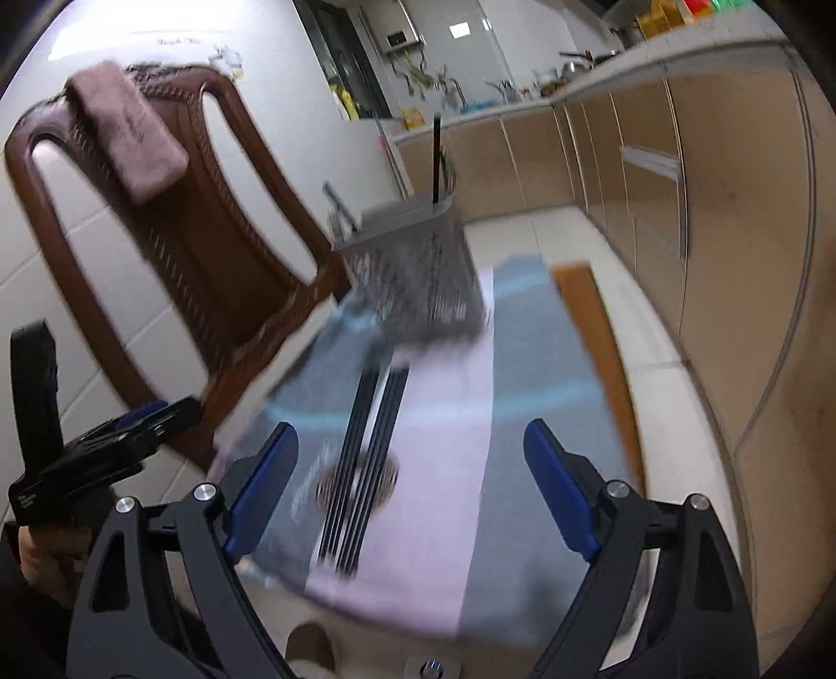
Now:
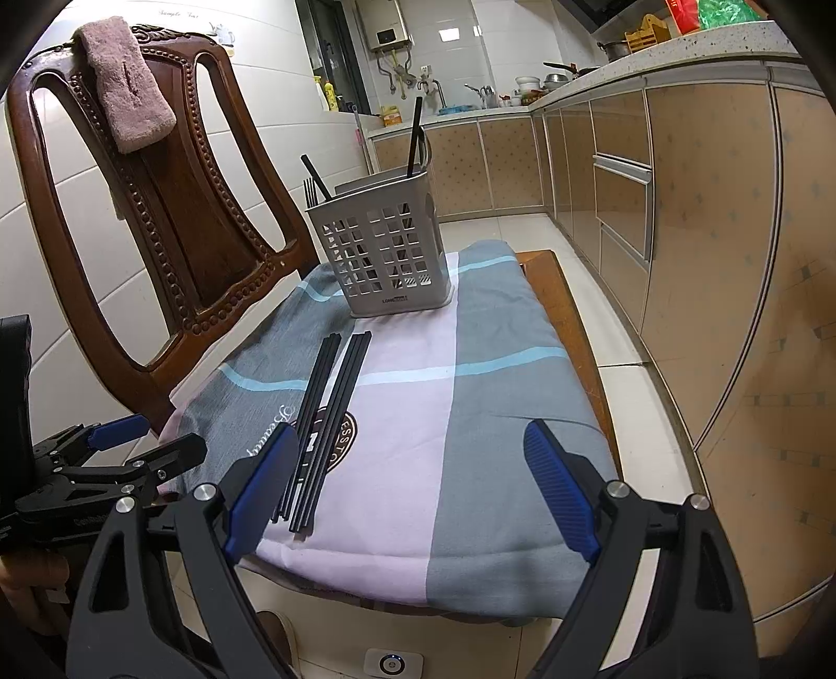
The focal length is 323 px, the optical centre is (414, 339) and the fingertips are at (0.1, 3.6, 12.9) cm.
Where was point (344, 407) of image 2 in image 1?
[386, 446]
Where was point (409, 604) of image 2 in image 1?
[444, 637]
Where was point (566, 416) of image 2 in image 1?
[597, 451]
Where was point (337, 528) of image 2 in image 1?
[381, 567]
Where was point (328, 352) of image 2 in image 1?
[366, 389]
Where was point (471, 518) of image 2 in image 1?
[506, 556]
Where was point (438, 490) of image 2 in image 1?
[475, 530]
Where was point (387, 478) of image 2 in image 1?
[428, 519]
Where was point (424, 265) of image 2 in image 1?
[457, 293]
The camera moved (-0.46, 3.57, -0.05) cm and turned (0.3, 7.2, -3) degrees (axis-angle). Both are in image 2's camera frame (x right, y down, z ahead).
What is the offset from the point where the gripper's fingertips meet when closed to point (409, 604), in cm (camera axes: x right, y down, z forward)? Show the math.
Same point in image 1: (444, 637)
Lens distortion: too large to triangulate
Depth ≈ 13.6 cm
Right of the camera ≈ -0.3 cm
Down from the camera ≈ 15.0 cm
Offset = (right, down, depth) − fingertips = (-0.3, 15.0, 13.6) − (0.1, 3.6, 12.9) = (-0.4, 11.4, 0.7) cm
Would the fingertips close on that exact spot? no
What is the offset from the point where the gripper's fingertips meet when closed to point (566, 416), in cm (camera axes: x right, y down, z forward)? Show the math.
Same point in image 1: (597, 451)
Lens distortion: too large to triangulate
Depth ≈ 19.3 cm
Right of the camera ≈ 10.1 cm
Down from the camera ≈ 5.1 cm
Offset = (right, down, depth) − fingertips = (10.1, 5.1, 19.3) − (0.1, 3.6, 12.9) = (10.0, 1.5, 6.4) cm
Would the fingertips close on that exact spot? no
